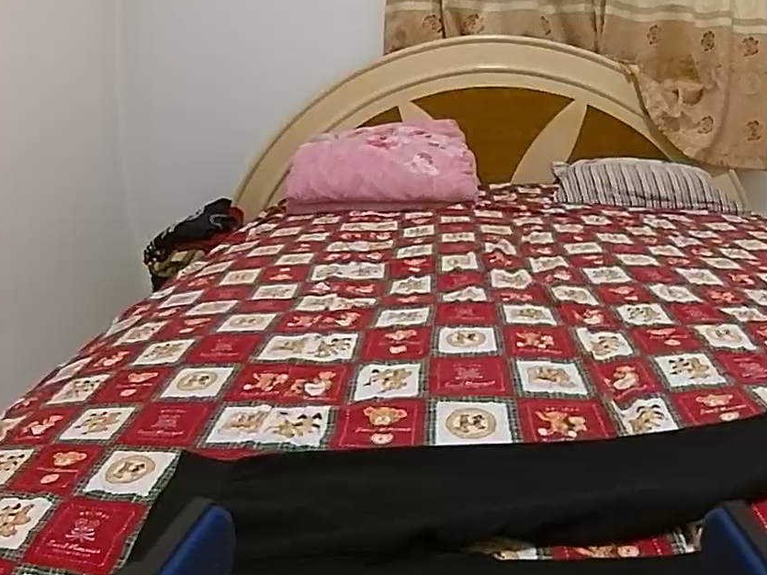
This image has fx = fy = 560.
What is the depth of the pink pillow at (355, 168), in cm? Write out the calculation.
True size: about 56.2 cm
Edge pixels: (289, 173), (474, 160)
Apparent size = sqrt((474 - 289)^2 + (173 - 160)^2) = 185 px
Distance = focal length * true size / apparent size = 560 * 56.2 / 185 = 170.1 cm
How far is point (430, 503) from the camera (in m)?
0.422
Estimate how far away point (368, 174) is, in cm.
157.9
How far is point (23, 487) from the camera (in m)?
0.433
